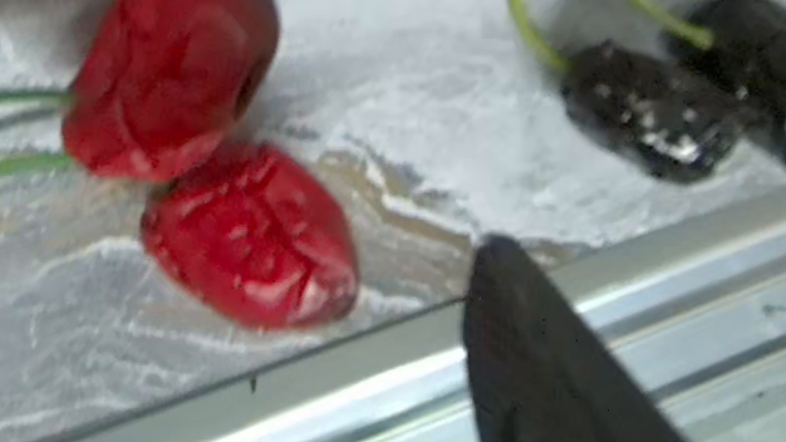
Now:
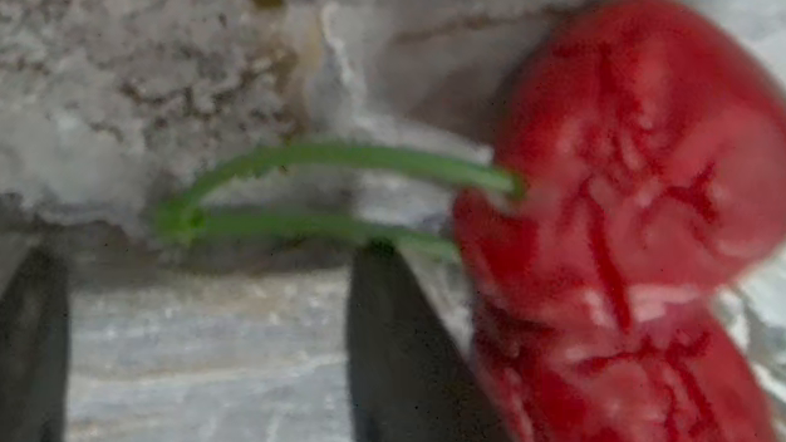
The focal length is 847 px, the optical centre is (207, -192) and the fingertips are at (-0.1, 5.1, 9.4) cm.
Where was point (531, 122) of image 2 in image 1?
[91, 49]
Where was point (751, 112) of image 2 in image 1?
[214, 7]
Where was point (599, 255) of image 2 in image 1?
[130, 128]
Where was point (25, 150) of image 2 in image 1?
out of view
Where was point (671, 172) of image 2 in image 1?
[160, 61]
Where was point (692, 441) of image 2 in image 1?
[267, 243]
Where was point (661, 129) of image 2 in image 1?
[154, 34]
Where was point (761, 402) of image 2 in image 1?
[328, 209]
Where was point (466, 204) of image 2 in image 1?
[76, 106]
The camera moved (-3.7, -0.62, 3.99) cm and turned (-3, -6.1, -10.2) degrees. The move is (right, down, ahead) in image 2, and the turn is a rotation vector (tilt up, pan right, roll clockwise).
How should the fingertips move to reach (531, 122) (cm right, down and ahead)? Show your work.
In image 1: (91, 49)
Lens distortion: small
Corrected for the turn = (91, 49) rotated by (3, 6.1, 10.2) degrees = (146, -16)
Disparity in x = 146 - 531 = -385 px
Pixels from centre = 146 - 207 = -61 px
Depth = (focal length * move right - pixels from centre * move ahead) / disparity = (847 * (-3.7) - (-61) * 3.99) / (-385) = (-3133.9 - (-243.39)) / (-385) = -2890.51 / (-385) = 7.5 cm
Right of the camera: about 2.9 cm
Down from the camera: about 2.6 cm
Offset = (right, down, depth) - fingertips = (2.9, 2.6, 7.5) - (-0.1, 5.1, 9.4) = (3.0, -2.5, -1.9) cm
Between the fingers? no
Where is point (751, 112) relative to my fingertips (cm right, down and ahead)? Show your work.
In image 1: (214, 7)
Lens distortion: small
Corrected for the turn = (214, 7) rotated by (3, 6.1, 10.2) degrees = (272, -32)
Disparity in x = 272 - 751 = -479 px
Pixels from centre = 272 - 207 = 65 px
Depth = (focal length * move right - pixels from centre * move ahead) / disparity = (847 * (-3.7) - 65 * 3.99) / (-479) = (-3133.9 - 259.35) / (-479) = -3393.25 / (-479) = 7.1 cm
Right of the camera: about 4.6 cm
Down from the camera: about 2.4 cm
Offset = (right, down, depth) - fingertips = (4.6, 2.4, 7.1) - (-0.1, 5.1, 9.4) = (4.7, -2.7, -2.3) cm
Between the fingers? no
